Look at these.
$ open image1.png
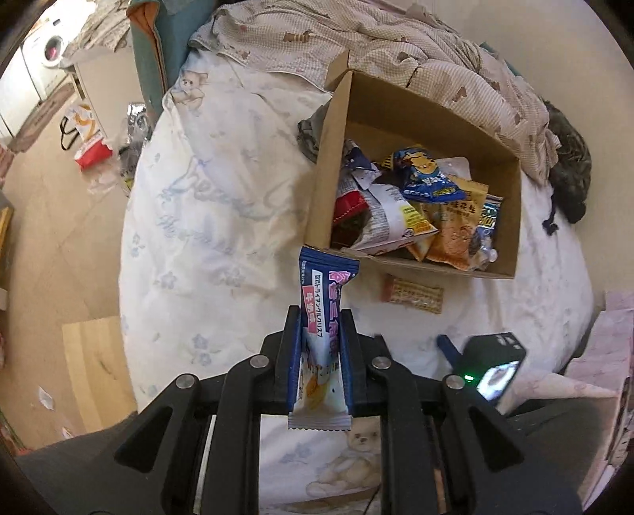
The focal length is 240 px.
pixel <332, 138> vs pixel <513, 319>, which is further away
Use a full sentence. Out of pixel <332, 138> and pixel <513, 319>, the one further from the camera is pixel <513, 319>.
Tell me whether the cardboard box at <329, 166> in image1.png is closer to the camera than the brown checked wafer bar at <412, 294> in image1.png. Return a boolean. True
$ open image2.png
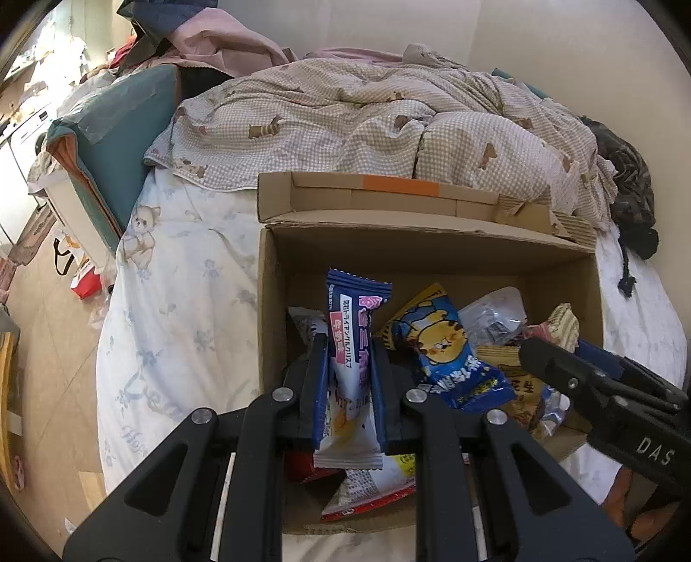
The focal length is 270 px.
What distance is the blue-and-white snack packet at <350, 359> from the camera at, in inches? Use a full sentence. Looking through the camera, the blue-and-white snack packet at <350, 359> is about 3.9 in away.
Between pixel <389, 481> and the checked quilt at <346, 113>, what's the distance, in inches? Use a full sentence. Taking depth into account, pixel <389, 481> and the checked quilt at <346, 113> are 21.4 in apart.
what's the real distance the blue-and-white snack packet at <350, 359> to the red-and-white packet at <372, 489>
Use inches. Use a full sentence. In the real scene, the blue-and-white snack packet at <350, 359> and the red-and-white packet at <372, 489> are separated by 3.7 in, point to point.
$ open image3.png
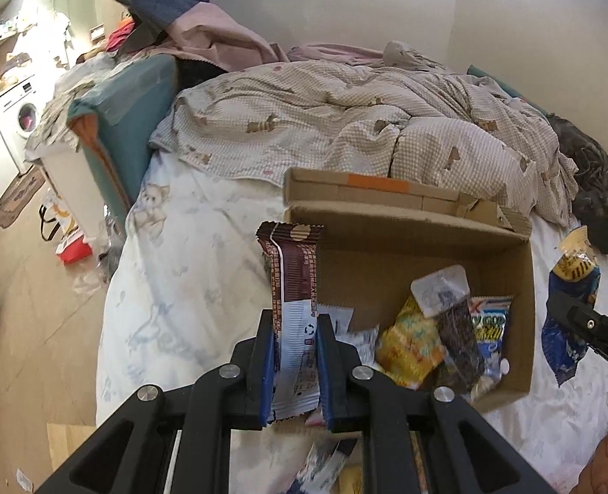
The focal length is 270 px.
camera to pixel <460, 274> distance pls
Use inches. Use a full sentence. The range from the camera to pixel <460, 274> is 10.5 in.
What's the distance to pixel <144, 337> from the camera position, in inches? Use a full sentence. From where the picture was taken, pixel <144, 337> is about 10.8 in away.
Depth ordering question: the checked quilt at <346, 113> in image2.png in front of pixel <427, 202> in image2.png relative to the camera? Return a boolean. False
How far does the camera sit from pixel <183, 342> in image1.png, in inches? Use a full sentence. The distance from the camera to pixel <183, 342> in image1.png is 8.1 in.
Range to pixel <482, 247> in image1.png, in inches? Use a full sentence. Seen from the camera, pixel <482, 247> in image1.png lies at a depth of 11.0 in.
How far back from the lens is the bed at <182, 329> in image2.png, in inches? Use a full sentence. In camera coordinates, the bed at <182, 329> in image2.png has a depth of 9.5 in.
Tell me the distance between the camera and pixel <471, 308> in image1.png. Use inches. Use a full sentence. Relative to the camera, pixel <471, 308> in image1.png sits at a depth of 12.3 in.
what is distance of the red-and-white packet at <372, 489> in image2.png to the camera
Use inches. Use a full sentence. Measured from the camera, the red-and-white packet at <372, 489> in image2.png is 4.6 in away.
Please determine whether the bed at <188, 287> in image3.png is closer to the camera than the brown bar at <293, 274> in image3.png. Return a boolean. False
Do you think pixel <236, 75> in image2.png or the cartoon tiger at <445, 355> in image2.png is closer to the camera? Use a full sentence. Comparing pixel <236, 75> in image2.png and the cartoon tiger at <445, 355> in image2.png, the smaller distance from the camera belongs to the cartoon tiger at <445, 355> in image2.png.
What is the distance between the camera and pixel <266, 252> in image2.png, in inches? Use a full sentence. The camera depth at pixel <266, 252> in image2.png is 5.1 in.
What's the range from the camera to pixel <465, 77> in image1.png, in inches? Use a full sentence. The camera depth at pixel <465, 77> in image1.png is 14.2 in.
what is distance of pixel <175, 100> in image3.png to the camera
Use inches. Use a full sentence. The camera's distance to pixel <175, 100> in image3.png comes out to 22.9 in.
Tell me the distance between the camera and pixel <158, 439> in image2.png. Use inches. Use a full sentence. Judging by eye, pixel <158, 439> in image2.png is 6.6 in from the camera.
